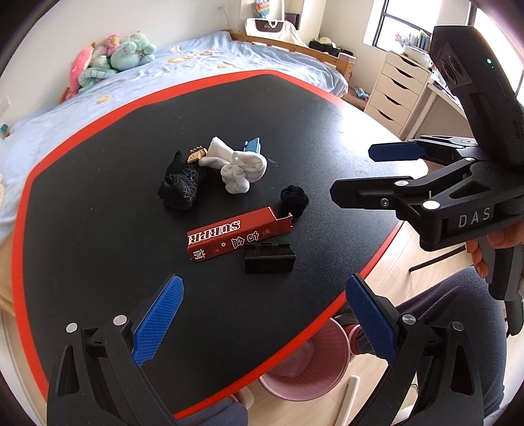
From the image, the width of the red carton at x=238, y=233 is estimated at 3 centimetres.
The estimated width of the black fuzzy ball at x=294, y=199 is 3 centimetres.
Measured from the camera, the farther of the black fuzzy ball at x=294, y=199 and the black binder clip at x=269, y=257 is the black fuzzy ball.
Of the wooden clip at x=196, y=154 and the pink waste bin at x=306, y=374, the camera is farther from the pink waste bin.
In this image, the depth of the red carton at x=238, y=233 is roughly 16 centimetres.
